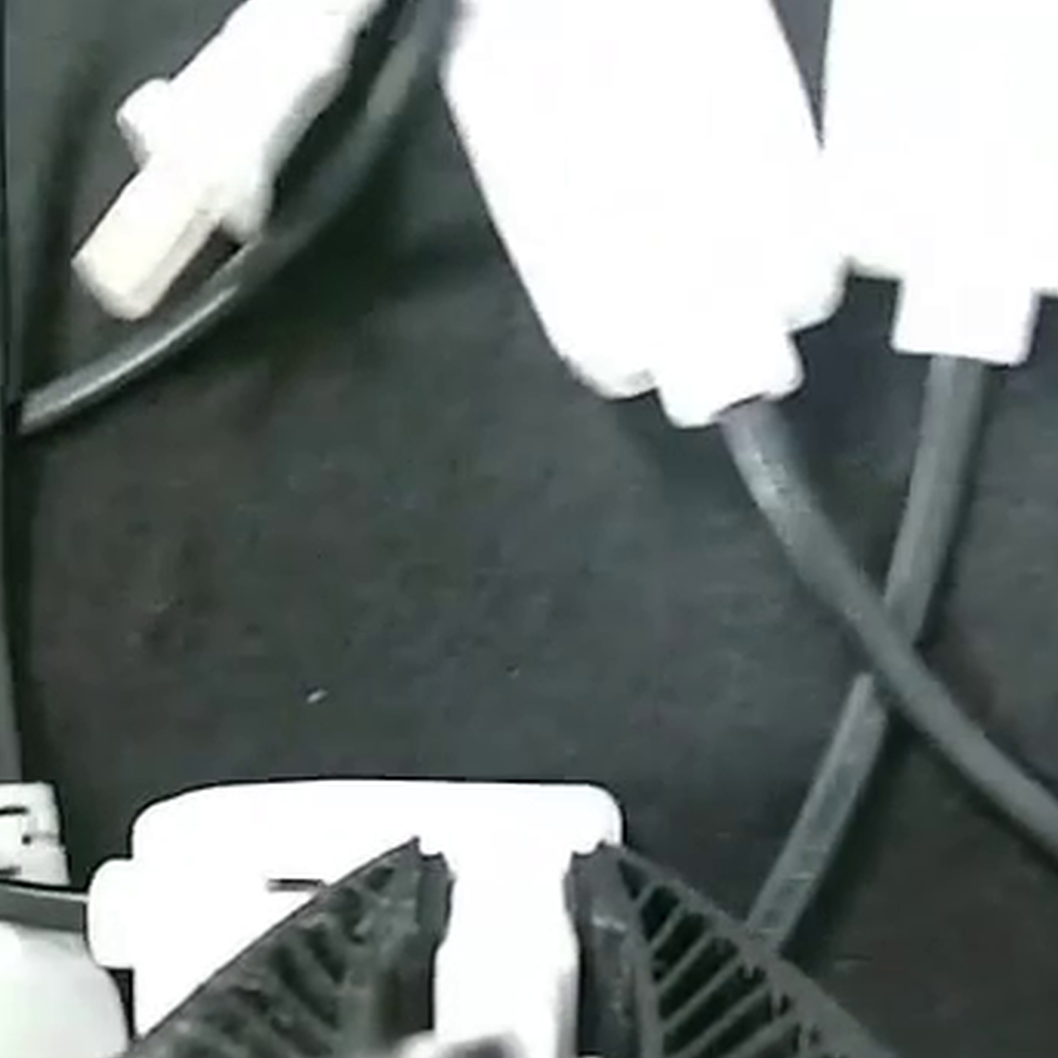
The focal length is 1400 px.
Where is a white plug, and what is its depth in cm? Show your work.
Pixel: (214, 131)
Edges: (137, 90), (277, 168)
Apparent size = √((277 − 137)² + (168 − 90)²) = 160 px
Actual size ≈ 1.5 cm
Distance = focal length × actual size / apparent size = 1400 × 1.5 / 160 = 13.1 cm
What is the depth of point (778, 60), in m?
0.129
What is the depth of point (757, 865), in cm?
14.9
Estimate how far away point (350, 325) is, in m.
0.158
